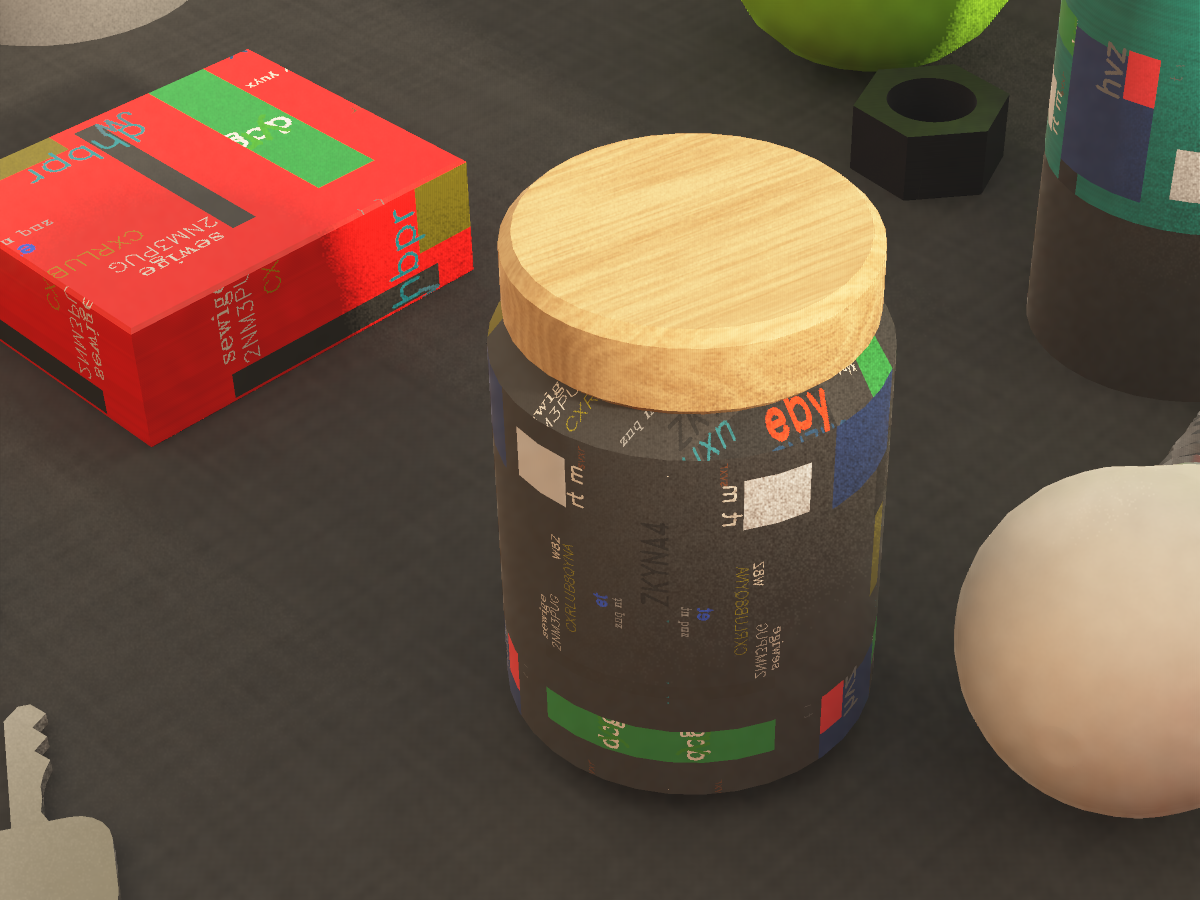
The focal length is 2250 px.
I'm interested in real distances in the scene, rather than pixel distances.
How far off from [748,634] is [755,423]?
3.8 centimetres

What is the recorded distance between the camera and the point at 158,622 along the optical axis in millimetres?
411

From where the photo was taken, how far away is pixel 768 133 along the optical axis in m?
0.55

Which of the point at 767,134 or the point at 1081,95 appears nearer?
the point at 1081,95

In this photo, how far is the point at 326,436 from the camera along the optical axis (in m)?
0.45

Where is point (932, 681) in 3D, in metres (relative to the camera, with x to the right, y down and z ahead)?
(0.058, 0.041, 0.395)

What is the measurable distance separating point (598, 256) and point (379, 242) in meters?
0.15

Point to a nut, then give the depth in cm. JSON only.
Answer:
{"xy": [929, 131], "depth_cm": 51.1}

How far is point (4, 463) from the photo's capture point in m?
0.45

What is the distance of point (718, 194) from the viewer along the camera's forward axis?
343 mm

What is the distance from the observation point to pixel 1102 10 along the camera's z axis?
1.376 feet

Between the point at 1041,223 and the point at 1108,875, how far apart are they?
156 mm

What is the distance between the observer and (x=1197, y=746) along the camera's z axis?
0.34 m

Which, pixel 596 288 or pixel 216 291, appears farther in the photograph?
pixel 216 291

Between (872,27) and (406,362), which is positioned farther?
(872,27)

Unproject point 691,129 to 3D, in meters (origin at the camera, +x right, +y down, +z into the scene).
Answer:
(0.022, -0.078, 0.548)

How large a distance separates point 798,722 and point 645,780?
27 millimetres

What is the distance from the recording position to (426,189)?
0.48m
